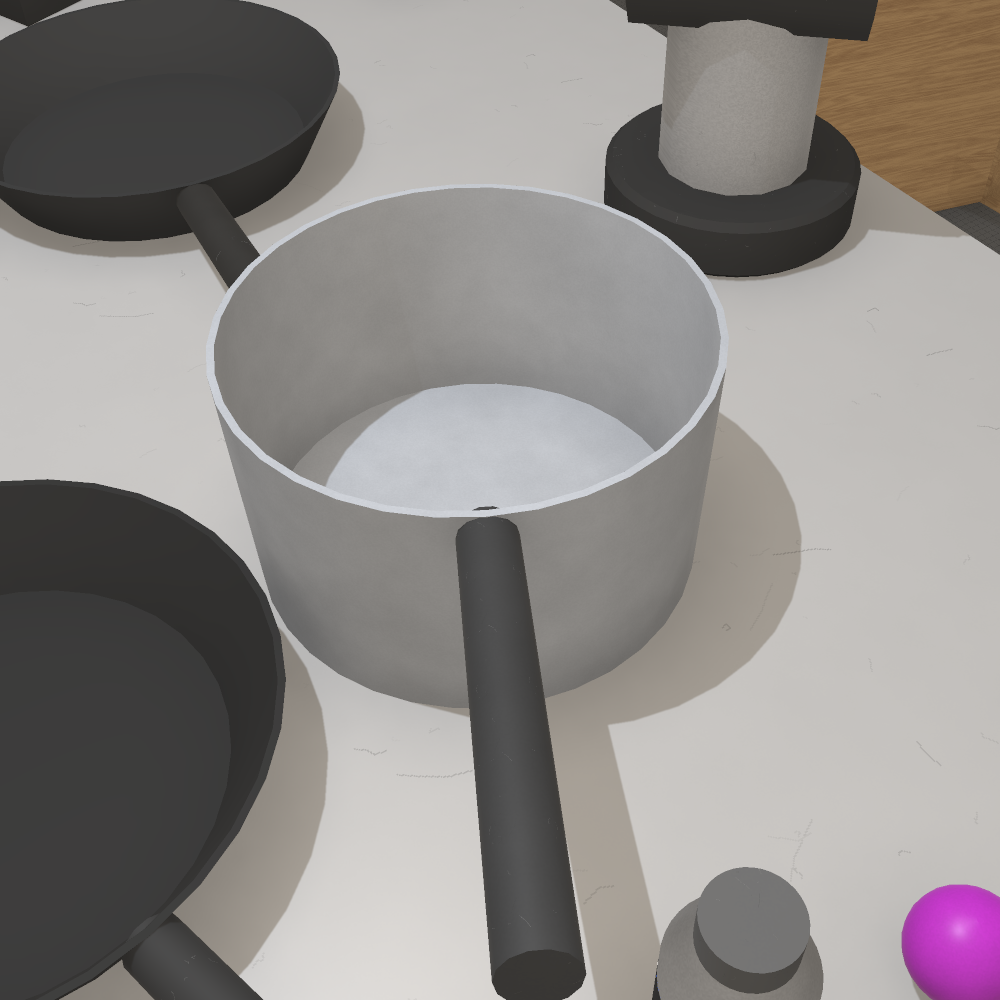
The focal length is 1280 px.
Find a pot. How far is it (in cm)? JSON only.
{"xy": [470, 411], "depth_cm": 62.4}
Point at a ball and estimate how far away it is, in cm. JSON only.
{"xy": [954, 943], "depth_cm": 40.0}
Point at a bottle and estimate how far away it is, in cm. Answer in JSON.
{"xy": [740, 943], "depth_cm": 33.8}
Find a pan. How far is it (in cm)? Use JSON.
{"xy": [160, 119], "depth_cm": 82.2}
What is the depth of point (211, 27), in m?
0.853
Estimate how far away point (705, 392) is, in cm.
52.1
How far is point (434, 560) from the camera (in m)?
0.441
